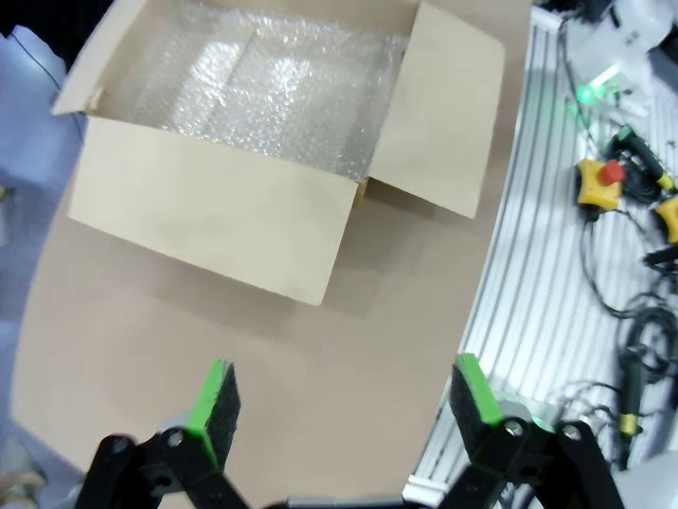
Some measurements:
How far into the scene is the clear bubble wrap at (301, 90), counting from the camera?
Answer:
Approx. 472 millimetres
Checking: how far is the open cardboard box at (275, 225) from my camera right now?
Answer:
Approx. 373 millimetres
